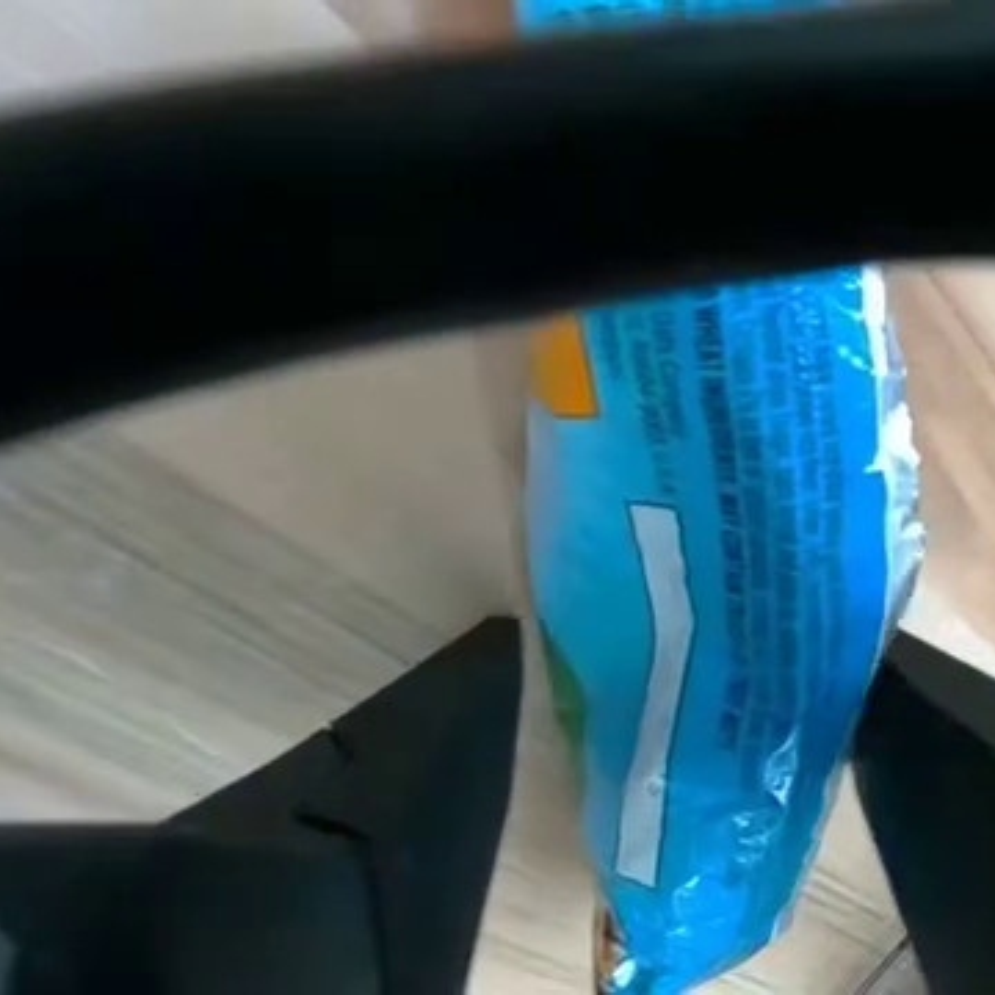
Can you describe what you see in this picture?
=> A shiny blue packet with printed text sits between two black gripper fingers above a pale wood-grain surface, with a blurry black band crossing the upper part of the view.
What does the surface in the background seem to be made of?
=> Wood or a wood-look material
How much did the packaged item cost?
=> I can't tell from the photo.
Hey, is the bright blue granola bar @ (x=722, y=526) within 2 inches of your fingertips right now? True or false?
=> true
